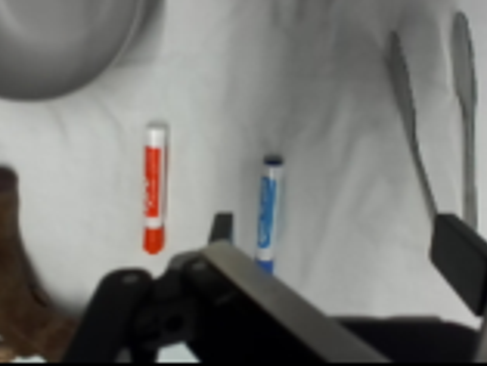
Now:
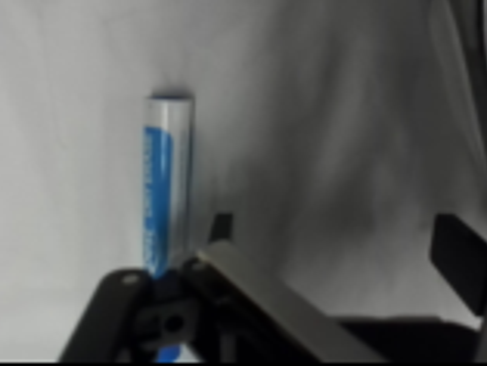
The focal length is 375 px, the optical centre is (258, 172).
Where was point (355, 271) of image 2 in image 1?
[355, 242]
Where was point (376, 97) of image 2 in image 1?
[366, 161]
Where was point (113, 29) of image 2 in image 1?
[249, 136]
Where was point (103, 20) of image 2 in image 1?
[245, 132]
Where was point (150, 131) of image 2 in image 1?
[264, 179]
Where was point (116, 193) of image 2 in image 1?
[245, 205]
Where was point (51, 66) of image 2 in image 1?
[221, 151]
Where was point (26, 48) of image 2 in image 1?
[211, 144]
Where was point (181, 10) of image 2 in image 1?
[279, 128]
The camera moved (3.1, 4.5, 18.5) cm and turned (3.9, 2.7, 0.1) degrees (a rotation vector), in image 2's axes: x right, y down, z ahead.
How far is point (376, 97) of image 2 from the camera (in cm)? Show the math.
In image 1: (366, 161)
Lens distortion: small
Corrected for the turn = (366, 161) rotated by (-3.9, -2.7, -0.1) degrees = (347, 186)
Parallax in y = 186 - 97 = 89 px
Pixels from centre = 186 - 172 = 14 px
Depth = (focal length * move down - pixels from centre * move ahead) / parallax = (375 * 4.5 - 14 * 18.5) / 89 = (1687.5 - 259) / 89 = 1428.5 / 89 = 16.1 cm
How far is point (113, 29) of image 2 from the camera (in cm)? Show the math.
In image 1: (249, 136)
Lens distortion: small
Corrected for the turn = (249, 136) rotated by (-3.9, -2.7, -0.1) degrees = (231, 162)
Parallax in y = 162 - 29 = 133 px
Pixels from centre = 162 - 172 = -10 px
Depth = (focal length * move down - pixels from centre * move ahead) / parallax = (375 * 4.5 - (-10) * 18.5) / 133 = (1687.5 - (-185)) / 133 = 1872.5 / 133 = 14.1 cm
